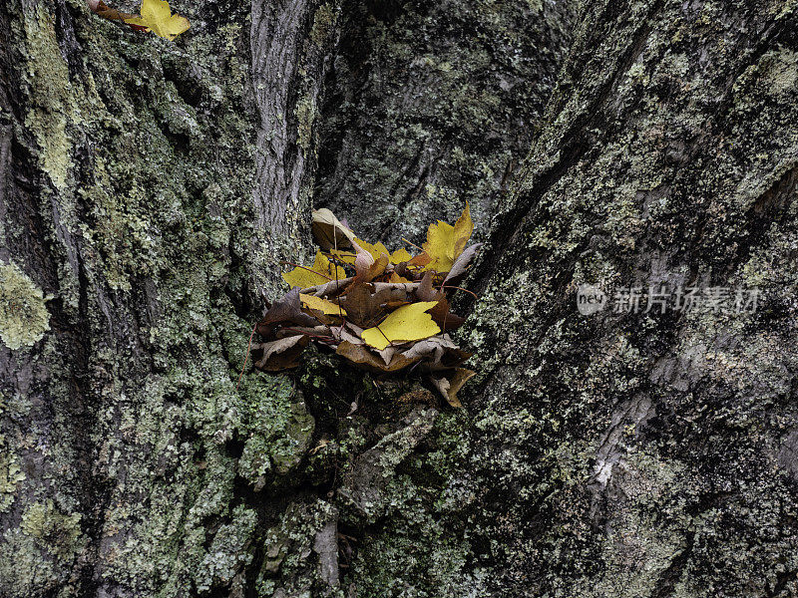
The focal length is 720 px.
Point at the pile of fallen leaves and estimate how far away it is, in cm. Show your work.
Position in the image: (374, 304)
Edges: (258, 322), (458, 288)
Apparent size = √((458 − 258)² + (322 − 288)²) = 203 px
Physical size ≈ 19.1 cm
Distance = focal length × physical size / apparent size = 720 × 19.1 / 203 = 67.7 cm
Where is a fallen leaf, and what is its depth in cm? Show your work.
Position in the image: (371, 358)
Edges: (336, 350), (411, 364)
Apparent size = √((411 − 336)² + (364 − 350)²) = 76 px
Physical size ≈ 6.7 cm
Distance = focal length × physical size / apparent size = 720 × 6.7 / 76 = 63.5 cm
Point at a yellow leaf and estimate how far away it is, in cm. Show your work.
Position in the image: (403, 326)
Edges: (364, 341), (437, 302)
Apparent size = √((437 − 364)² + (341 − 302)²) = 83 px
Physical size ≈ 7.5 cm
Distance = focal length × physical size / apparent size = 720 × 7.5 / 83 = 65.1 cm
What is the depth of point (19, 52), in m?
0.574
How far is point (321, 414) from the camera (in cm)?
66.0
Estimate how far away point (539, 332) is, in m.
0.625
